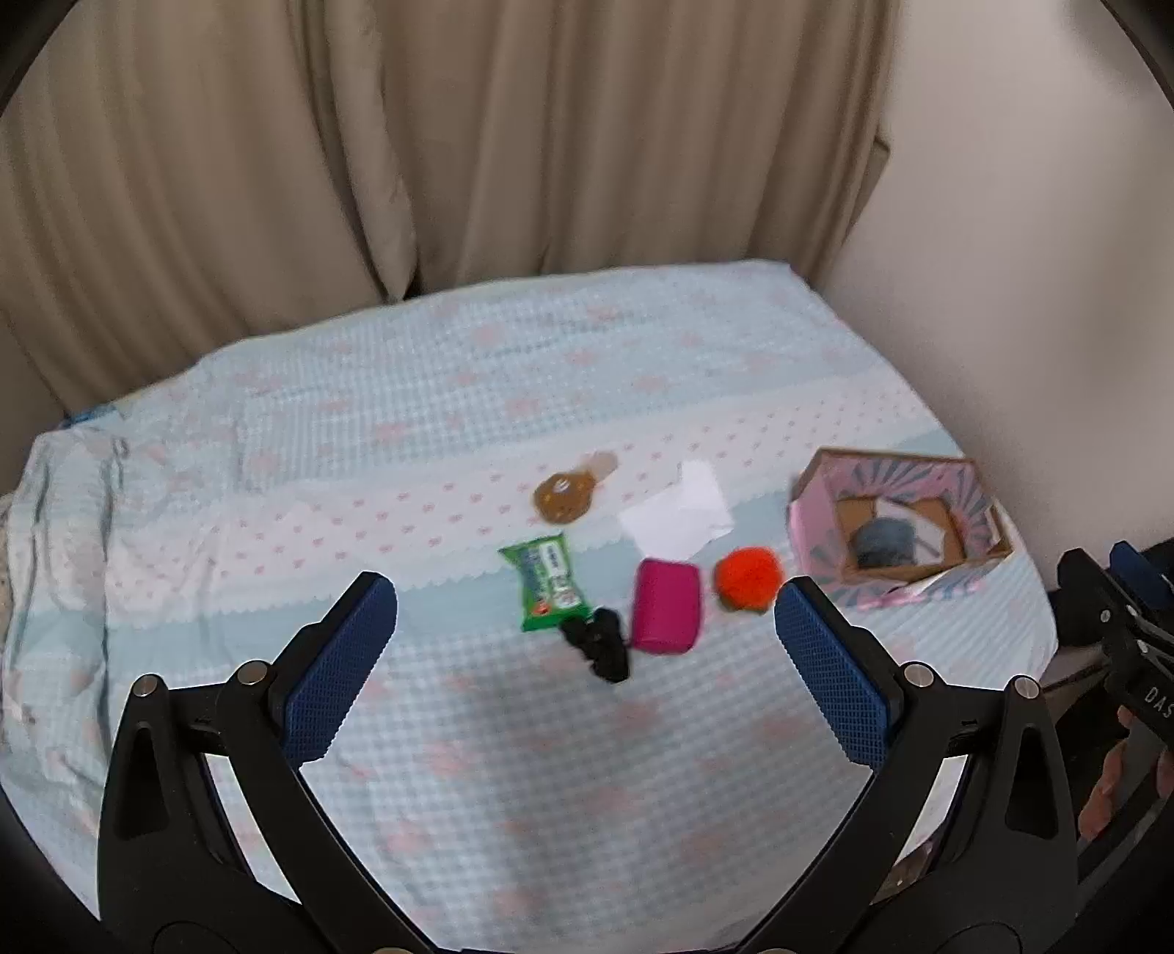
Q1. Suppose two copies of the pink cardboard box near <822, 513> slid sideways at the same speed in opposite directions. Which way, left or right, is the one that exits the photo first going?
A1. Right

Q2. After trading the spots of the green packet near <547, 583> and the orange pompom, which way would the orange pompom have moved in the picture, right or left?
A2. Left

